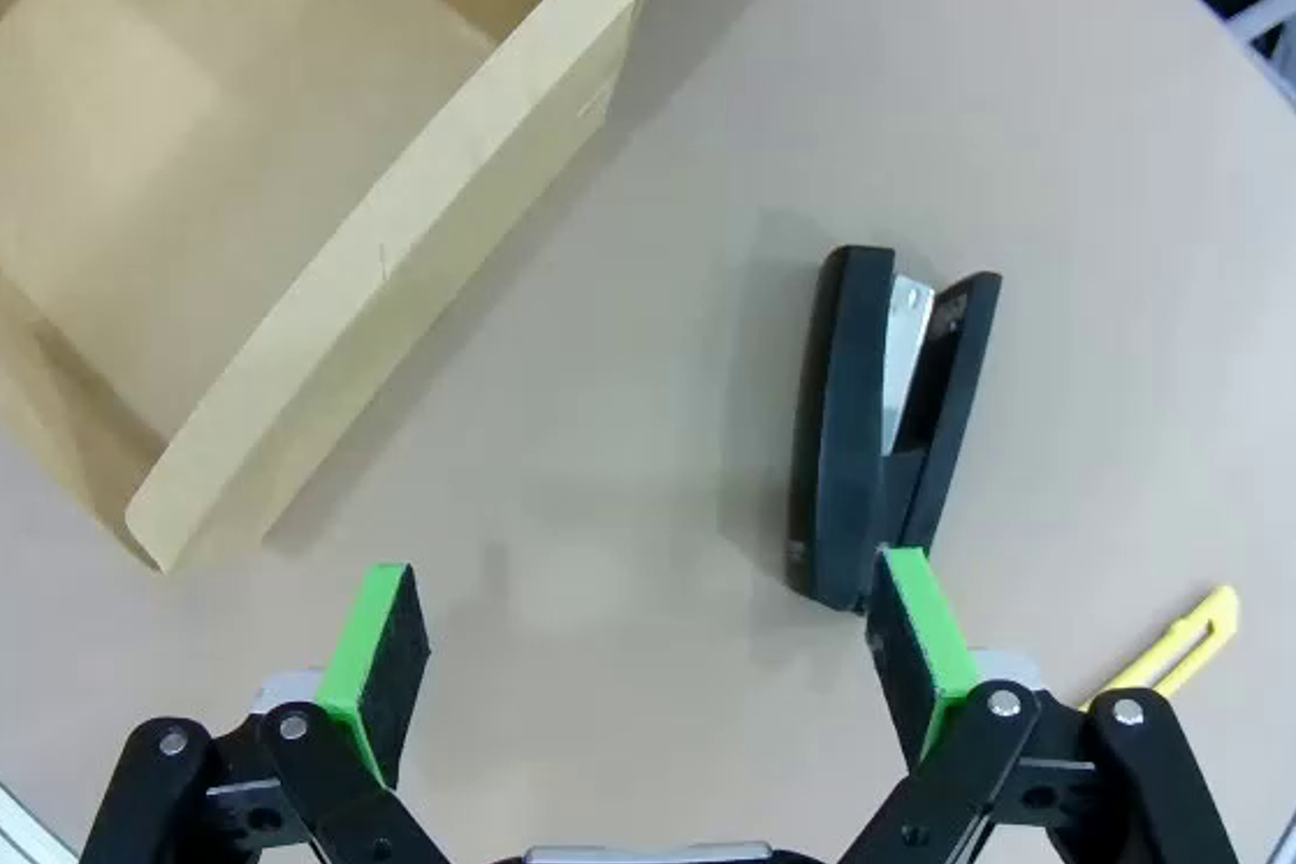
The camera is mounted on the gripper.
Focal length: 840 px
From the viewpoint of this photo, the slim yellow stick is 28cm away.
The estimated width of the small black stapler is 5cm.
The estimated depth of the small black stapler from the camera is 26cm.
